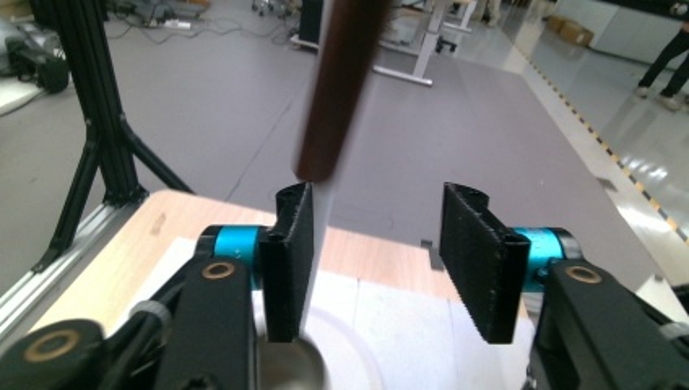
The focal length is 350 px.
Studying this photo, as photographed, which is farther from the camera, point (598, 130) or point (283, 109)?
point (598, 130)

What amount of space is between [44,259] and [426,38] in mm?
2533

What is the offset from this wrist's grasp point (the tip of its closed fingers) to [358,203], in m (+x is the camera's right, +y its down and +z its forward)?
(0.049, 0.031, 1.406)

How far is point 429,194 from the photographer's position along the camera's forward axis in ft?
5.517

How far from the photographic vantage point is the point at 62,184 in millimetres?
1320

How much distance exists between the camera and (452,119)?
2.387m

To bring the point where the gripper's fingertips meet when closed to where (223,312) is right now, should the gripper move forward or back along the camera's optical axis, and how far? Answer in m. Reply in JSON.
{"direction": "back", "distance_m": 0.057}

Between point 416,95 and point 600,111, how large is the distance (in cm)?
192.4

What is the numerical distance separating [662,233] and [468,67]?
2.125 m

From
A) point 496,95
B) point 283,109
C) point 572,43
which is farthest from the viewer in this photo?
point 572,43

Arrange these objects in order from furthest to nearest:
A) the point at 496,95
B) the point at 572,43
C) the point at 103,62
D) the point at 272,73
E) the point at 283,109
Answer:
the point at 572,43
the point at 496,95
the point at 272,73
the point at 283,109
the point at 103,62

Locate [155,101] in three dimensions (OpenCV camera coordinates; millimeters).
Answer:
(-992, -489, 1836)

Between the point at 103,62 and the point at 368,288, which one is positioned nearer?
the point at 368,288

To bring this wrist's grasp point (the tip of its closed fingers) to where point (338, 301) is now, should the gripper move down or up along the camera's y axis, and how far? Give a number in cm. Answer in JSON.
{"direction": "down", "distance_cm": 12.7}

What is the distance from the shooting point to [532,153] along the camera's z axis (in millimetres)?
2242

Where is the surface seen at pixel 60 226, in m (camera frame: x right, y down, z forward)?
(-0.885, 0.099, 1.091)

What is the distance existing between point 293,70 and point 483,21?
394.4 centimetres

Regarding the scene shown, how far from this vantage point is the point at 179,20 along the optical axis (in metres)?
2.769

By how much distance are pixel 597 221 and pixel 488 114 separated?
1.092 meters

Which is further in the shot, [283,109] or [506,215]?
[283,109]

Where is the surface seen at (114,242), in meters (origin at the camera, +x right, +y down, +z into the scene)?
(-0.308, 0.064, 0.469)

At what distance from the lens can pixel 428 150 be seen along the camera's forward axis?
200.1 cm

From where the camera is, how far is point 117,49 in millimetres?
2177

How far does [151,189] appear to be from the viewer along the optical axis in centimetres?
139.3

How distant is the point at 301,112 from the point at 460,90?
147.0 cm

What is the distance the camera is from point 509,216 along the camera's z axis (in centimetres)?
167.8

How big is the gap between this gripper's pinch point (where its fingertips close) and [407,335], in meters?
0.364
